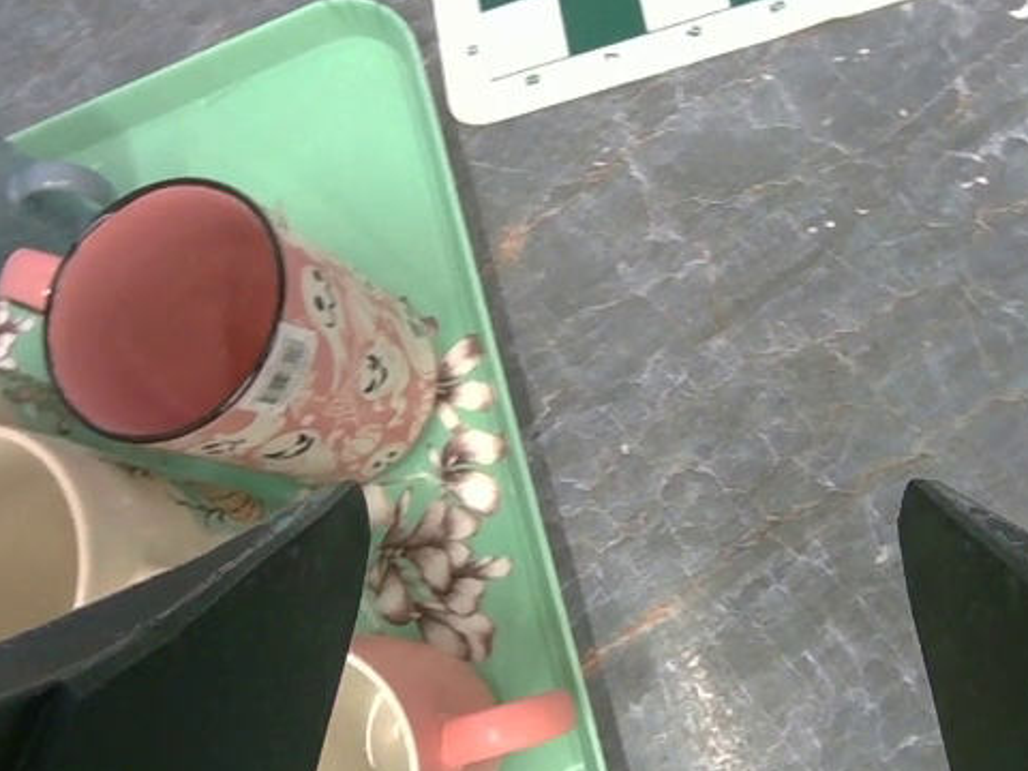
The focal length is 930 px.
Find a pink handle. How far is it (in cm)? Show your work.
Pixel: (519, 724)
Opposite edges: (442, 748), (573, 708)
Apparent span = sqrt((573 - 442)^2 + (748 - 708)^2) = 137 px
Actual span: about 3.9 cm
Distance = focal length * actual span / apparent span = 930 * 3.9 / 137 = 26.5 cm
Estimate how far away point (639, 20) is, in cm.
41.0
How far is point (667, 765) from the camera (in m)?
0.342
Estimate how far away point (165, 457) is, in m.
0.363
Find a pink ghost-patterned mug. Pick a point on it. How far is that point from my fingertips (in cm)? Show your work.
Where the fingertips would meet: pixel (631, 506), depth: about 14.9 cm
Pink ghost-patterned mug: pixel (153, 303), depth: about 31.4 cm
Forward = object depth - fingertip depth = 31.4 - 14.9 = 16.5 cm
Right of the fingertips: about -16.5 cm
Down from the fingertips: about -4.9 cm
Distance = sqrt(forward^2 + right^2 + down^2) = sqrt(16.5^2 + (-16.5)^2 + (-4.9)^2) = 23.8 cm
